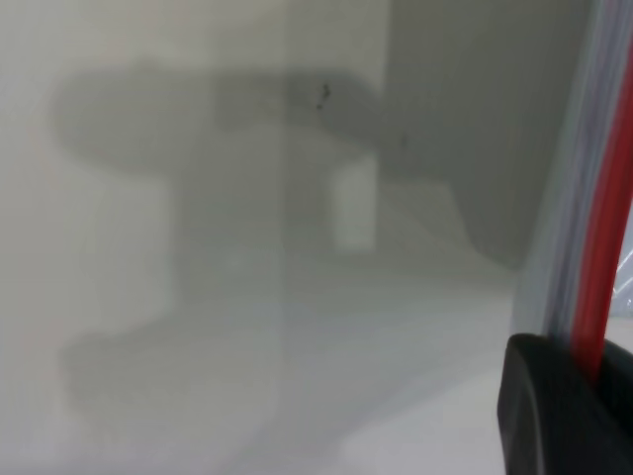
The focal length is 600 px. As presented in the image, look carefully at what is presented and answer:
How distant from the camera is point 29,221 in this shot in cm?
17.8

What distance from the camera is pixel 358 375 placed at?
20.8cm

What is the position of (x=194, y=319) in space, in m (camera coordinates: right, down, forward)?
(-0.041, 0.024, 0.193)

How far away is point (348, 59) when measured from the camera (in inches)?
7.30

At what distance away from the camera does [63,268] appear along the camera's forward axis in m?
0.182

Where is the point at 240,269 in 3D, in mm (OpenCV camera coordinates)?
(-26, 8, 193)

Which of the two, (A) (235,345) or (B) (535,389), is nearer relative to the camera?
(B) (535,389)

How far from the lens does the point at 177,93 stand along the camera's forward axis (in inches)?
7.08

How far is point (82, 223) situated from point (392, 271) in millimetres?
98

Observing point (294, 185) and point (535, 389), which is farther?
point (294, 185)

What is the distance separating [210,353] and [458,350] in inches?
3.39

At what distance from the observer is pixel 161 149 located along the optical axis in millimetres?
182

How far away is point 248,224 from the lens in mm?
191

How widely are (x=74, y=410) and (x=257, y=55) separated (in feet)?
0.404

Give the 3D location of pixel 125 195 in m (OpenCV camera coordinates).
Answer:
(-0.059, -0.015, 0.182)

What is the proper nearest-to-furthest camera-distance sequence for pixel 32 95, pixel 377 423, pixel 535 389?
pixel 535 389, pixel 32 95, pixel 377 423

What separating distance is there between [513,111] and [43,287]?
0.156 meters

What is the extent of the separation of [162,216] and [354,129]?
0.214ft

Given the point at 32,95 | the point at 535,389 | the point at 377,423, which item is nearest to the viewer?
the point at 535,389

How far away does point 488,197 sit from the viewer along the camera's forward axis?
0.670 feet

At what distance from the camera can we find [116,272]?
18.5cm

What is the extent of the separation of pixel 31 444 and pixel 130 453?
3.0 cm

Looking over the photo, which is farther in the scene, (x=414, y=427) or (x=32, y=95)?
(x=414, y=427)
